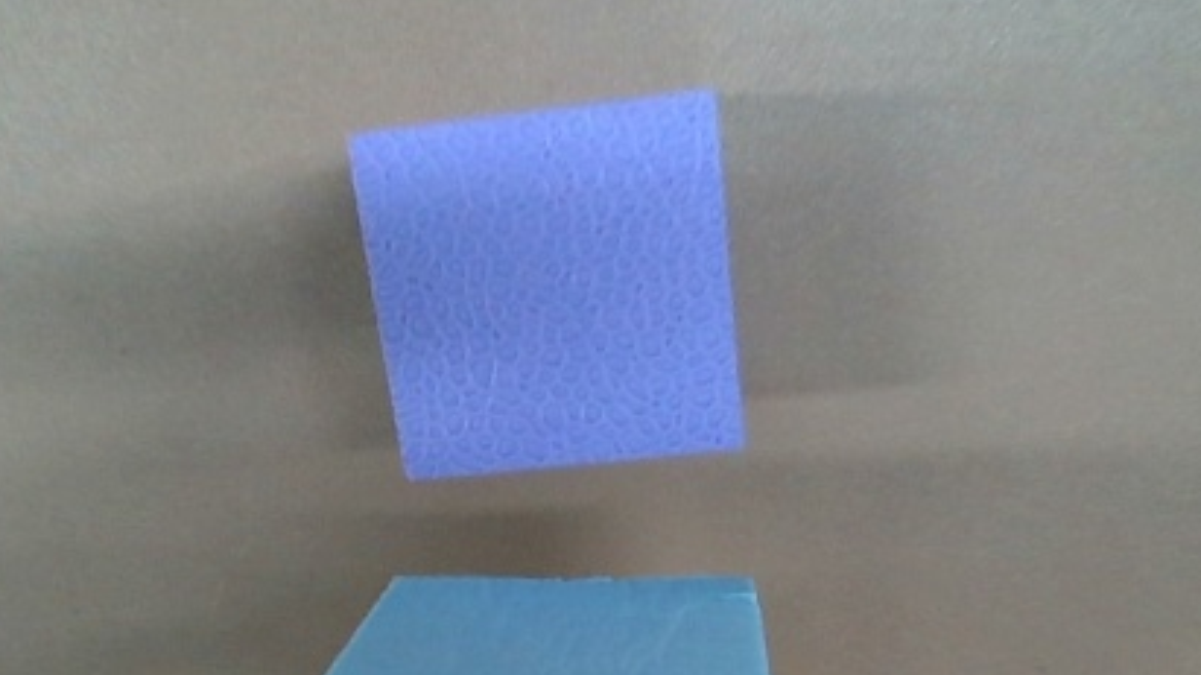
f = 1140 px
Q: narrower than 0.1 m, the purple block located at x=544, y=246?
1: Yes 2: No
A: 1: Yes
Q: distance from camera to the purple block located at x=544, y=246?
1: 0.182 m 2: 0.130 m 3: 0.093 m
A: 1: 0.182 m
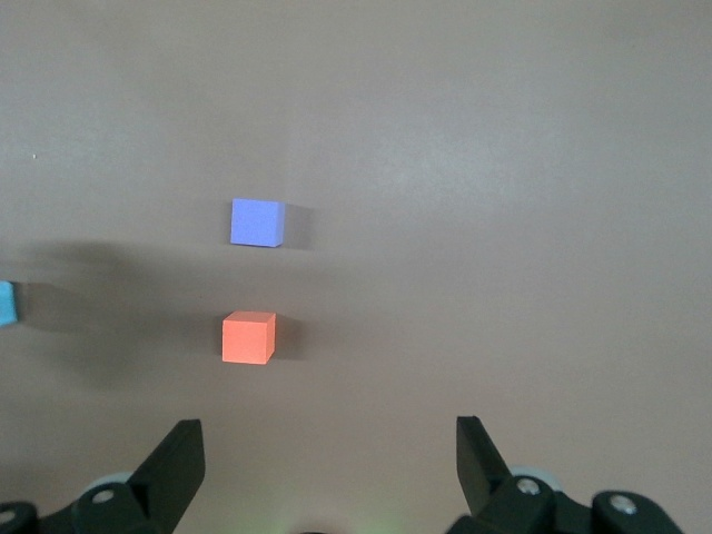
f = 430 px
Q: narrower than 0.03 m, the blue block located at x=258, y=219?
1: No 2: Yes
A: 1: No
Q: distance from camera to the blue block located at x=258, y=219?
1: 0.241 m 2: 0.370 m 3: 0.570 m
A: 3: 0.570 m
